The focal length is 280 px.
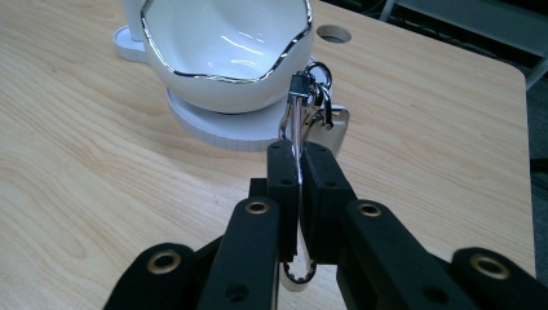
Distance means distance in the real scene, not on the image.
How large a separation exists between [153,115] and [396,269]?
258 mm

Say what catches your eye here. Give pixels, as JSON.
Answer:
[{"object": "key ring", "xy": [304, 105]}]

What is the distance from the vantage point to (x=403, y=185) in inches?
9.46

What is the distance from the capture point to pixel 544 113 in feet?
4.223

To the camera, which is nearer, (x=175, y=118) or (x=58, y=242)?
(x=58, y=242)

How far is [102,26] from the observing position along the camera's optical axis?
0.352 metres

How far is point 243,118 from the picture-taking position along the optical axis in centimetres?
25.4

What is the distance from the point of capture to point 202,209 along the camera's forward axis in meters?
0.210

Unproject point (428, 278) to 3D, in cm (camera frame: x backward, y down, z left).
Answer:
(-5.1, 2.3, -2.8)

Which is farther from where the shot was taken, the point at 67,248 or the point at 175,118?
the point at 175,118

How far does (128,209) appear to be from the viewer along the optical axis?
0.673ft

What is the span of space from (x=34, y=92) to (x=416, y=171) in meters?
0.370

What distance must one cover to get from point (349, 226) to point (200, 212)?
160 millimetres

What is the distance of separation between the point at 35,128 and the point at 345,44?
13.99 inches

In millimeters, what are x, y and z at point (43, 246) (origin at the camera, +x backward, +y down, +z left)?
(-185, 61, 153)

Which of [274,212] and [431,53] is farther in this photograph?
[431,53]

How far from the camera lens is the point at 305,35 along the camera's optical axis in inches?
8.02

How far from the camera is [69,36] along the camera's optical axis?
1.094ft
